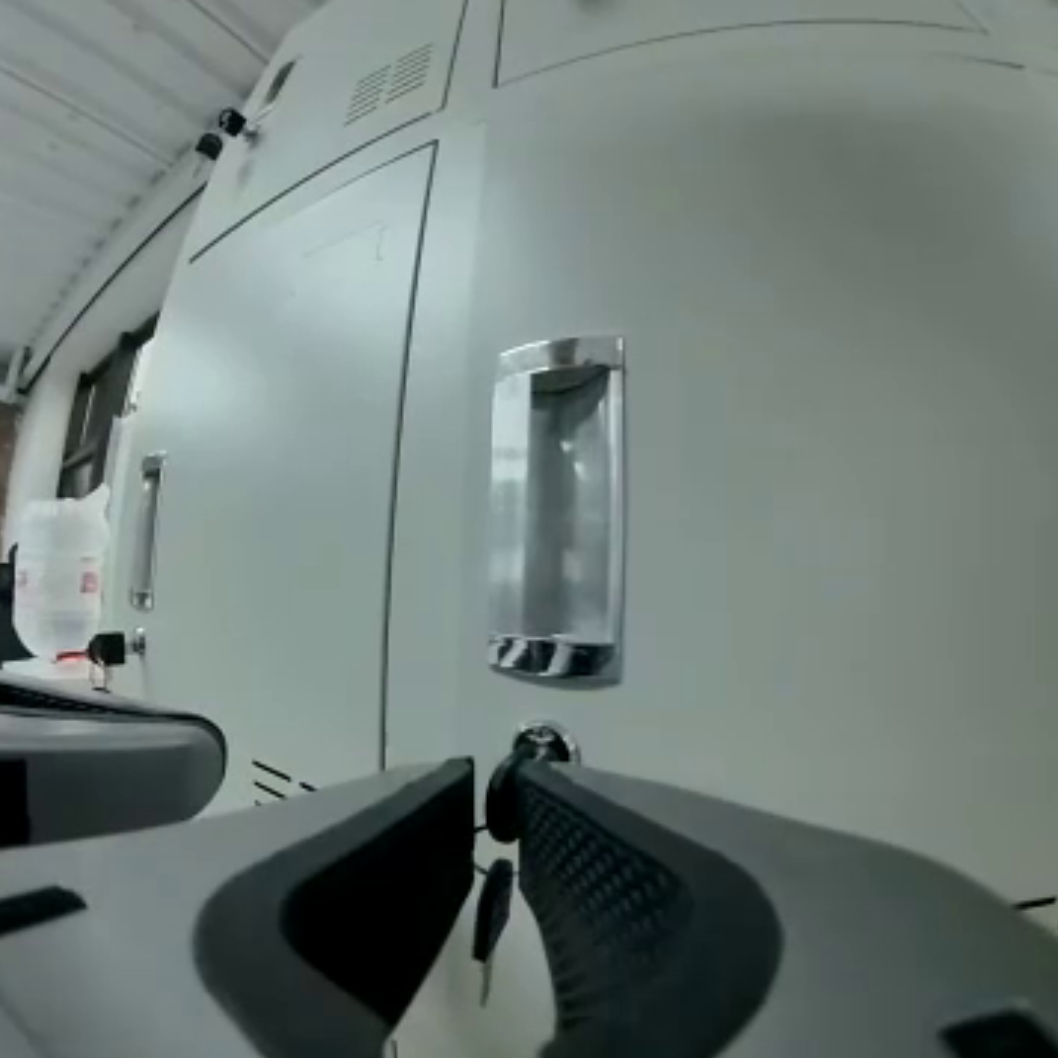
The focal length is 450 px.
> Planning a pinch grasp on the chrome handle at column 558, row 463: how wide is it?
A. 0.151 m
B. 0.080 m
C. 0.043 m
C
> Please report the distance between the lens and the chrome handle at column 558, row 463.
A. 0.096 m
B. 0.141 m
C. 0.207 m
B
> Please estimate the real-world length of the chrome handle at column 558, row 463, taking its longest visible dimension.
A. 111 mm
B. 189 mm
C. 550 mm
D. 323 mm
A
